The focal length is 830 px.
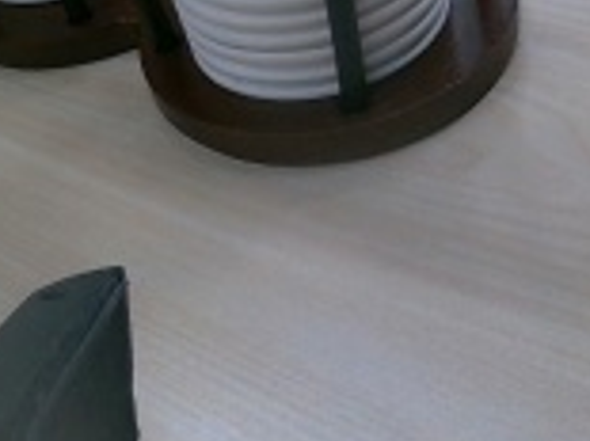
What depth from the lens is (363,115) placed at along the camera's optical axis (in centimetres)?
20.1

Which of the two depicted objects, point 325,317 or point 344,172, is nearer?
point 325,317

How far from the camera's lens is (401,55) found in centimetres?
20.7

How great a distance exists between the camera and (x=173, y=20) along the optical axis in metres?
0.241

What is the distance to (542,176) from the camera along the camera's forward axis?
0.193m

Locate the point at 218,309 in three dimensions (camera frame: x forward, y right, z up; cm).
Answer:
(18.6, -1.7, -2.0)

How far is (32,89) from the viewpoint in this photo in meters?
0.257

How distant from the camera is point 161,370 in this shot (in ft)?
0.584

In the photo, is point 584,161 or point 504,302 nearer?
point 504,302

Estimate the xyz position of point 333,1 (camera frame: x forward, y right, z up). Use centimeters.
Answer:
(18.3, 0.8, 4.7)

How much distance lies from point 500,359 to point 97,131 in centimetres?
13.3

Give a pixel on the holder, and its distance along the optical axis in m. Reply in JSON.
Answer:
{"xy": [336, 100], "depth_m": 0.205}

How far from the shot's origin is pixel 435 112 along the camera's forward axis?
0.205m

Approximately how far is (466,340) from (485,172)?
4.8cm

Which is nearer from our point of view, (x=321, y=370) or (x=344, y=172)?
(x=321, y=370)

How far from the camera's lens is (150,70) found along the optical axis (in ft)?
0.764

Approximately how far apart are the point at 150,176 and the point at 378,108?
2.48 inches
